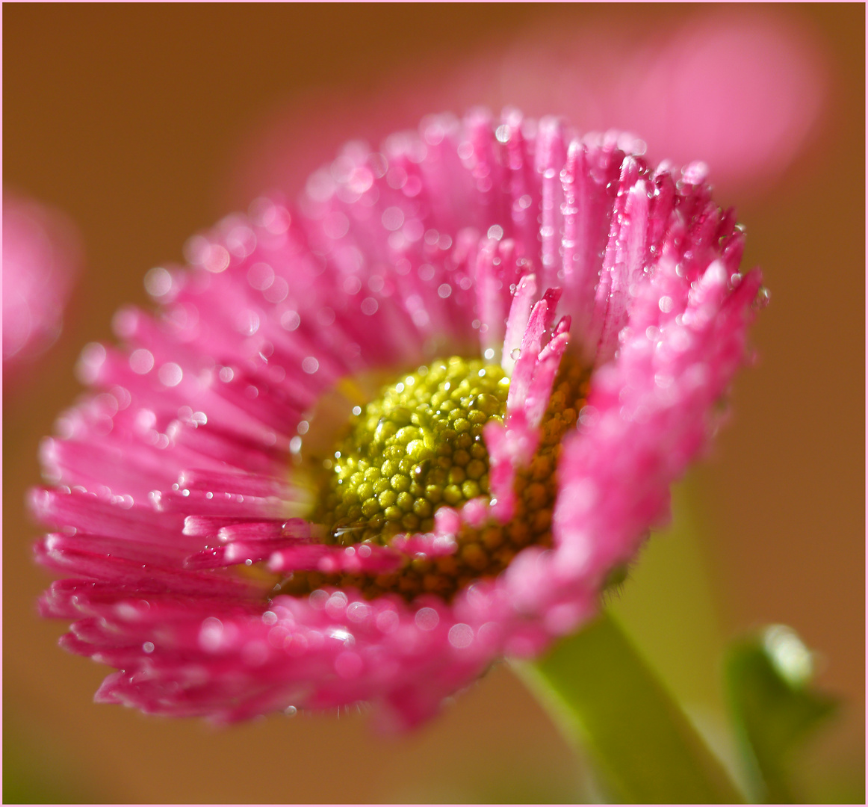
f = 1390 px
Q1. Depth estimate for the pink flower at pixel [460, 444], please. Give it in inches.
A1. The pink flower at pixel [460, 444] sits about 2.4 inches away.

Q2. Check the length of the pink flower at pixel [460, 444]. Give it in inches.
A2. It measures roughly 1.3 inches.

